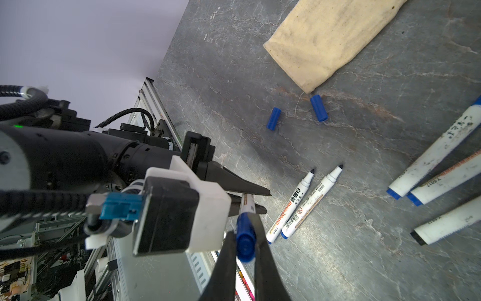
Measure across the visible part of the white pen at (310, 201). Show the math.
Real size ≈ 12.3 cm
Opposite edges: (282, 236), (342, 164)
Size in pixels = √((342 − 282)² + (236 − 164)²) = 94 px
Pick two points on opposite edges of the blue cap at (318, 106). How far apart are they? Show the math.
Real size ≈ 3.6 cm
Opposite edges: (314, 95), (324, 120)
Size in pixels = √((324 − 314)² + (120 − 95)²) = 27 px
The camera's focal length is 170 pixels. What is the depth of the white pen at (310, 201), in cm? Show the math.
Distance from the camera = focal length × real size / size in pixels = 170 × 12.3 / 94 = 22.2 cm
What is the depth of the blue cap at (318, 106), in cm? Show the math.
Distance from the camera = focal length × real size / size in pixels = 170 × 3.6 / 27 = 22.7 cm
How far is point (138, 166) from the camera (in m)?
0.170
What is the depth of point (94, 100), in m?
0.577
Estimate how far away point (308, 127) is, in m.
0.249
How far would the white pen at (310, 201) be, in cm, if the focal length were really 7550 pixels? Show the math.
Distance from the camera = focal length × real size / size in pixels = 7550 × 12.3 / 94 = 987.9 cm
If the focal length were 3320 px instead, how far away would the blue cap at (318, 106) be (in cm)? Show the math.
Distance from the camera = focal length × real size / size in pixels = 3320 × 3.6 / 27 = 442.7 cm
